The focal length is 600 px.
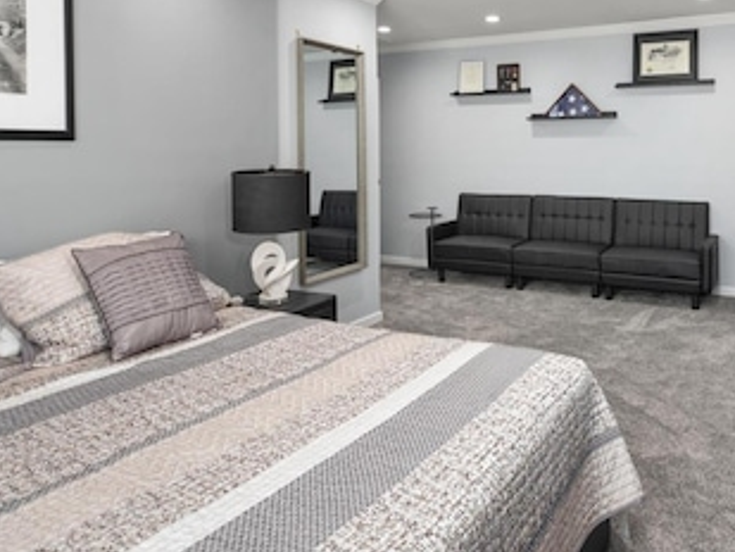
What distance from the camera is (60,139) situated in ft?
9.14

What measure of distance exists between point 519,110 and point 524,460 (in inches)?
206

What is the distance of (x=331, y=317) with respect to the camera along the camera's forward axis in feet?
11.2

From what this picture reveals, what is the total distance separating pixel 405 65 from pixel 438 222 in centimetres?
186

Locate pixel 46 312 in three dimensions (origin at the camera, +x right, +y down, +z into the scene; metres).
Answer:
(-1.07, 0.10, 2.35)

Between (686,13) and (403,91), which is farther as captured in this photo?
(403,91)

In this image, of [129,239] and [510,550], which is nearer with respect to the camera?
[510,550]

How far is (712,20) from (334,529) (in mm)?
5505

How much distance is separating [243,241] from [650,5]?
3.79 meters

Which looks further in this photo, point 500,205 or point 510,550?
point 500,205

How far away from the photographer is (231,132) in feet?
11.5

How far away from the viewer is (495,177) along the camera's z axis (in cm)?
634

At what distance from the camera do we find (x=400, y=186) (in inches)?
278

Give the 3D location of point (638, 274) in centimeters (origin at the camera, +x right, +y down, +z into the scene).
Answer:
(234, -1, 491)

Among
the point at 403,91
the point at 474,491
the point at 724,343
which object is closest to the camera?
the point at 474,491

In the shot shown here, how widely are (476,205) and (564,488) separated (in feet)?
16.1

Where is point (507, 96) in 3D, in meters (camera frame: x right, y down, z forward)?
(1.52, -1.92, 6.08)

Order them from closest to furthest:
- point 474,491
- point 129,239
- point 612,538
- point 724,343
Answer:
point 474,491, point 612,538, point 129,239, point 724,343

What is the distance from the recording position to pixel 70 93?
277 cm

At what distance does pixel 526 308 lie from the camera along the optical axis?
5056 mm

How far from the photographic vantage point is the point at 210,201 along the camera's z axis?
3.44 meters

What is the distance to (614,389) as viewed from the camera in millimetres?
3331

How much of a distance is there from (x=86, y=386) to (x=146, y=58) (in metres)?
1.71
